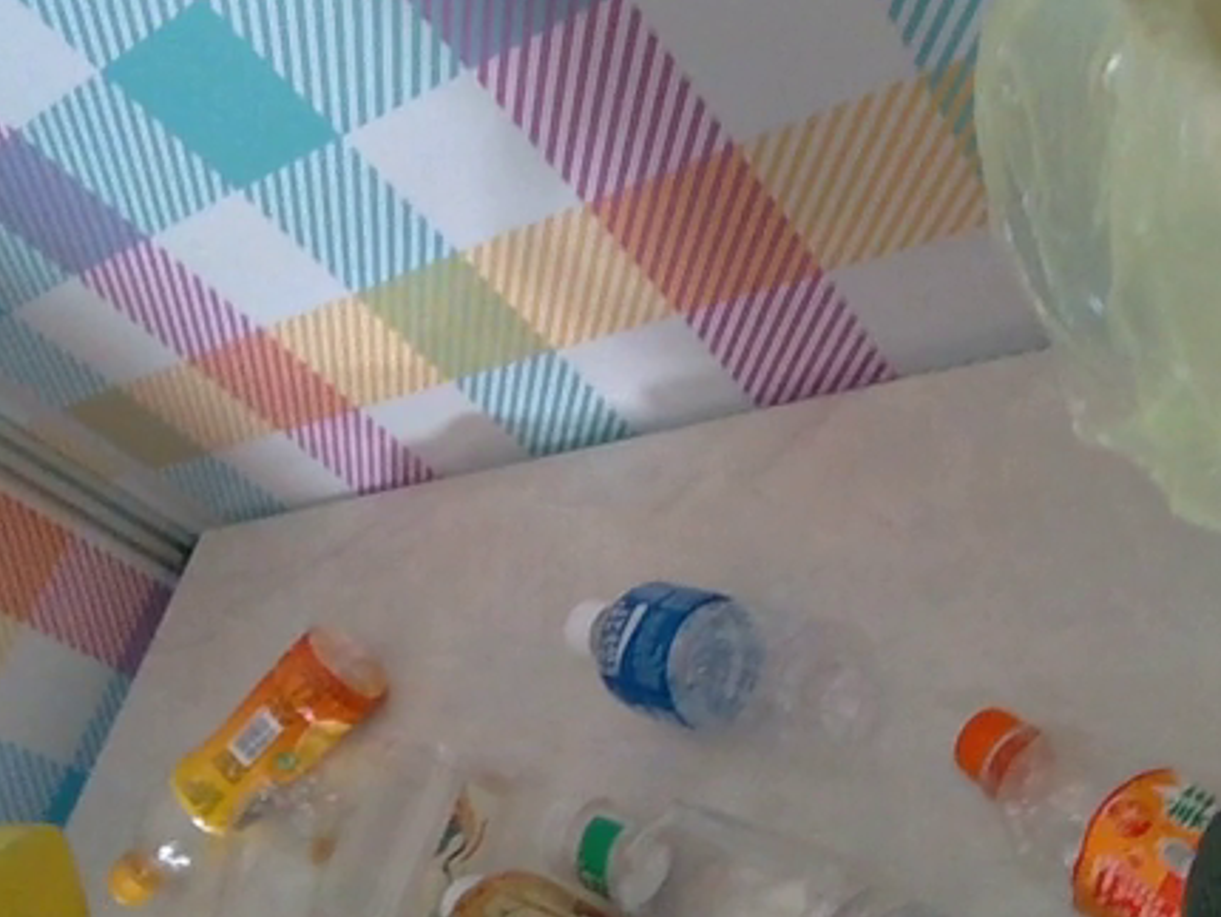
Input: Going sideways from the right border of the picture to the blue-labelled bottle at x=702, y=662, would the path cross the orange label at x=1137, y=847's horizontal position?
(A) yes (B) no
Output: (A)
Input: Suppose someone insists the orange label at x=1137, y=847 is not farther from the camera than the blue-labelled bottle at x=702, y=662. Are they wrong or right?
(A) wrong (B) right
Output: (B)
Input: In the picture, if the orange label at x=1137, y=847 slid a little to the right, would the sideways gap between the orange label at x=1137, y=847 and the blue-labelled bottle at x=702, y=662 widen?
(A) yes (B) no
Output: (A)
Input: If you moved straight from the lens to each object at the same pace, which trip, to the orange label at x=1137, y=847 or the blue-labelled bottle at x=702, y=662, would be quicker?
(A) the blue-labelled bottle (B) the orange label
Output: (B)
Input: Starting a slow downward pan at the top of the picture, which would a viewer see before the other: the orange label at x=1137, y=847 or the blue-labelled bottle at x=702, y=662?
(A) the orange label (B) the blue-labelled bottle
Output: (B)
